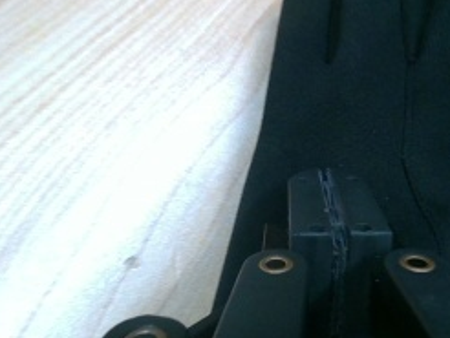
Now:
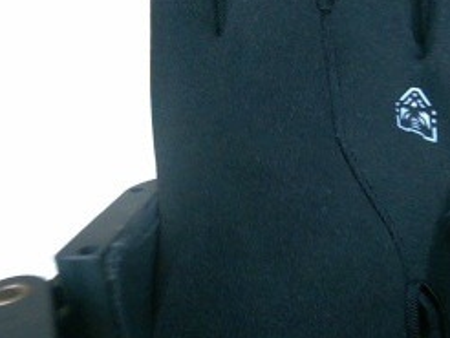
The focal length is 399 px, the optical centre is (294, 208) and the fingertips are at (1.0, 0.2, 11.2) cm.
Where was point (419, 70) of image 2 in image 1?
out of view
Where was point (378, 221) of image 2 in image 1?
[423, 223]
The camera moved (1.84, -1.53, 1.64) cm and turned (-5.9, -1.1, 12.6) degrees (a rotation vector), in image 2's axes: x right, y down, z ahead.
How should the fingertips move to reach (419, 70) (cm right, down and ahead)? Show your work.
Match in image 1: out of view, so can't triangulate
Depth by eye: about 10.2 cm
Right of the camera = (x - centre x) * depth / focal length = (419 - 294) * 10.2 / 399 = 3.2 cm
Down from the camera = (y - centre y) * depth / focal length = (70 - 208) * 10.2 / 399 = -3.5 cm
Offset = (right, down, depth) - fingertips = (3.2, -3.5, 10.2) - (1.0, 0.2, 11.2) = (2.2, -3.7, -1.0) cm
Would the fingertips close on that exact spot? no
